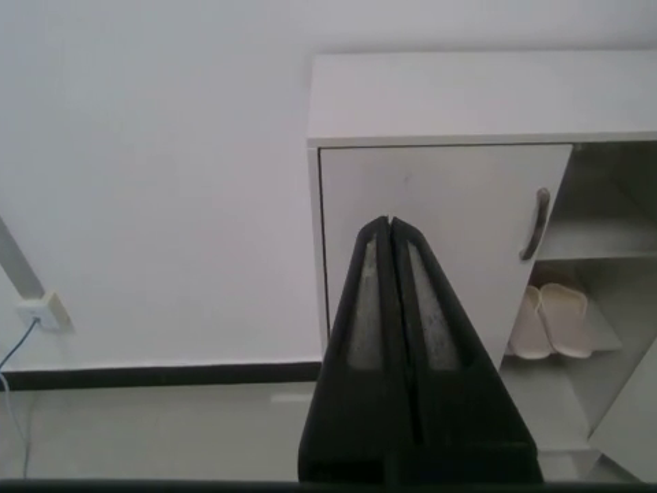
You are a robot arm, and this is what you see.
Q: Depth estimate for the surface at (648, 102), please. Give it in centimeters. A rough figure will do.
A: 43 cm
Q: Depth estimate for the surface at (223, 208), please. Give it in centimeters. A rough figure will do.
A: 74 cm
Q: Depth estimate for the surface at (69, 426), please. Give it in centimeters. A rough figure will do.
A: 98 cm
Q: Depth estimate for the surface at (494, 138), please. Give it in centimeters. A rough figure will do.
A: 39 cm
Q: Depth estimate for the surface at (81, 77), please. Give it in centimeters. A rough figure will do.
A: 62 cm
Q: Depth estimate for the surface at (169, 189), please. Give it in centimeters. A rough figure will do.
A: 72 cm
